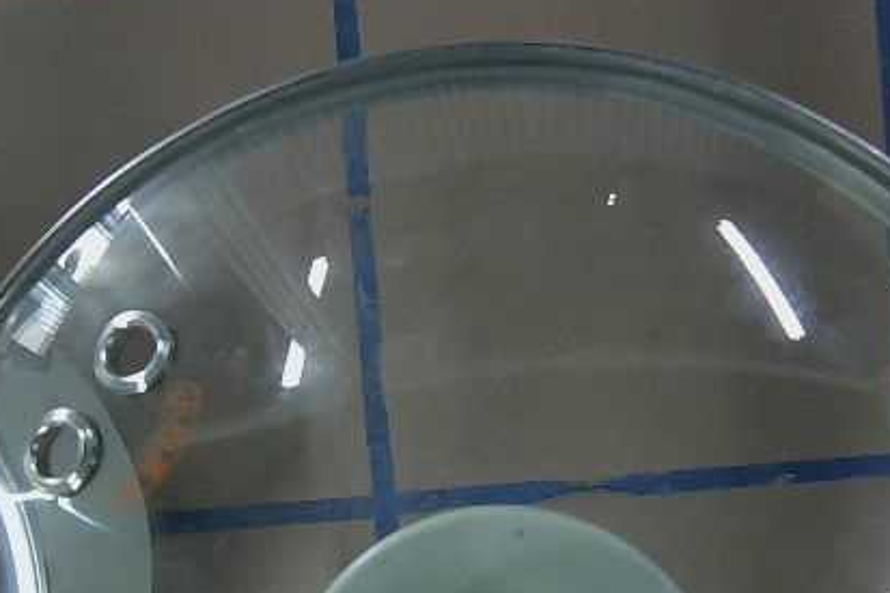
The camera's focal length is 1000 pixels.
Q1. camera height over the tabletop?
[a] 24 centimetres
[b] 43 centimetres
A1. [b] 43 centimetres

